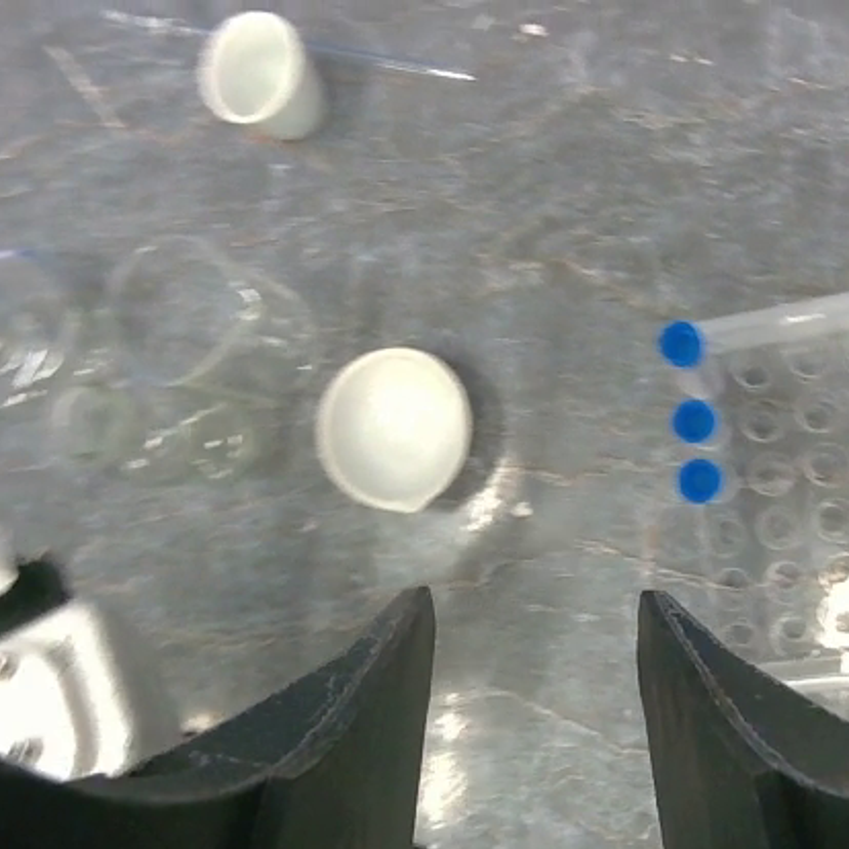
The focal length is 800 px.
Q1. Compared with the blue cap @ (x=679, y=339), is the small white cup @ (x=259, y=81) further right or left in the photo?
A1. left

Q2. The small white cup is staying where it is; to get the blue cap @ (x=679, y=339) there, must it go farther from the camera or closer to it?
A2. farther

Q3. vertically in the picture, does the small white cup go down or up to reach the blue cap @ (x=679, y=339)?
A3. down

